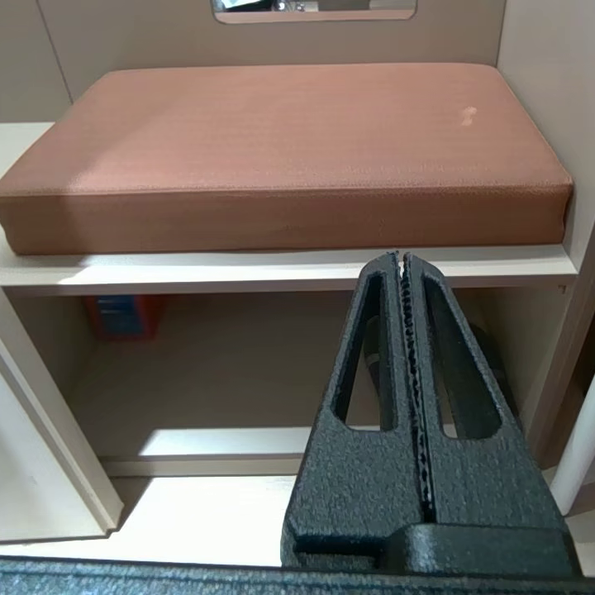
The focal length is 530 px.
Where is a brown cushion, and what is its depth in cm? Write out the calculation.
Location: (347, 155)
Endpoints: (16, 163), (552, 151)
Apparent size = √((552 - 16)² + (163 - 151)²) = 536 px
Actual size ≈ 67.3 cm
Distance = focal length × actual size / apparent size = 530 × 67.3 / 536 = 66.5 cm
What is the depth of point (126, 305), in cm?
99.5
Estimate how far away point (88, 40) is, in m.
0.91
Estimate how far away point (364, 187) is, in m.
0.61
